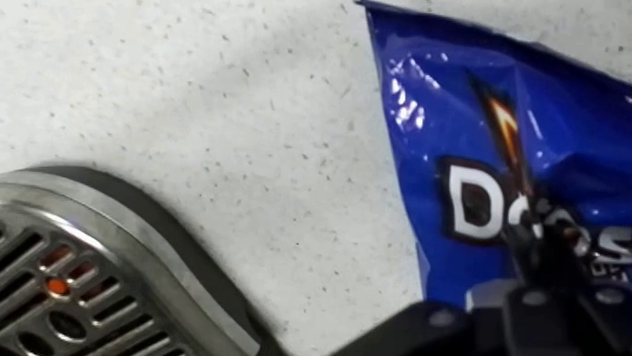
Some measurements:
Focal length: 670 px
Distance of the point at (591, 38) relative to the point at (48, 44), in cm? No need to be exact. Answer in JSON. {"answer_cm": 21}
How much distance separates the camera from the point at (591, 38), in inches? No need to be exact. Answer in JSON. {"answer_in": 8}
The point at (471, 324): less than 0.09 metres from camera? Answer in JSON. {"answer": false}
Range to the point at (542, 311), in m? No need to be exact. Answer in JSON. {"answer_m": 0.11}
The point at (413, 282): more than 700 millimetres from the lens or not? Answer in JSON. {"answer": false}
